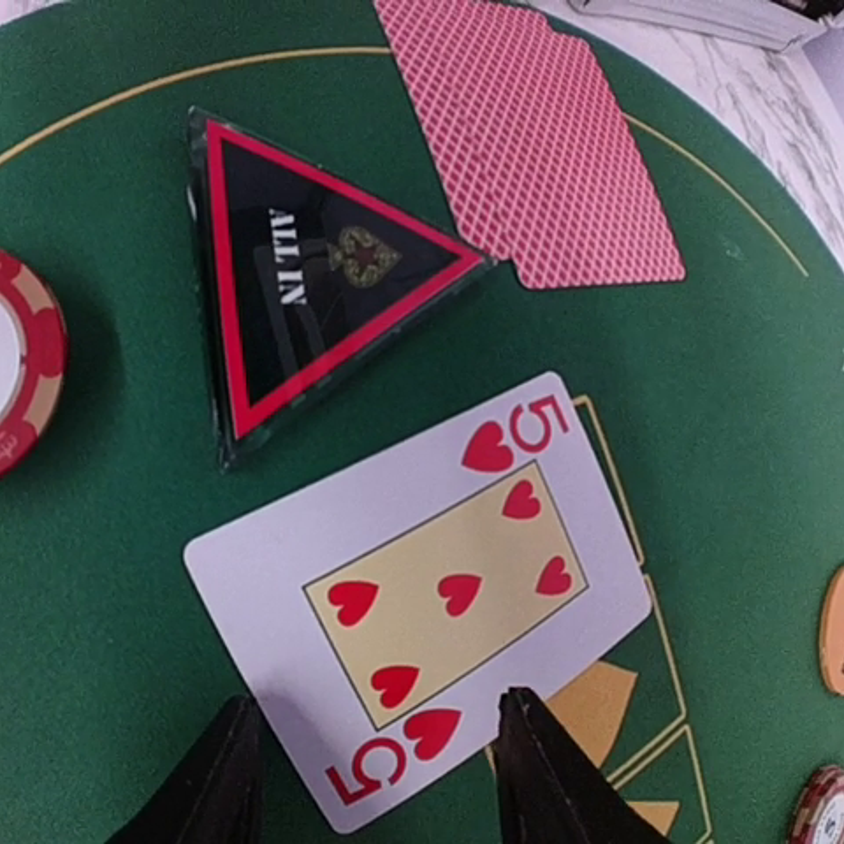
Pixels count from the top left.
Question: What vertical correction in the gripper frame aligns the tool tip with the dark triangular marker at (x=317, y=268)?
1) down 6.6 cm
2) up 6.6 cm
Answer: 2) up 6.6 cm

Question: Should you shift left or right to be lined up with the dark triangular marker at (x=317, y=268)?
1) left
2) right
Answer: 1) left

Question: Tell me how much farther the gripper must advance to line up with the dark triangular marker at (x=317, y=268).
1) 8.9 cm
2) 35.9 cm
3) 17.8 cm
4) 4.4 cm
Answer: 4) 4.4 cm

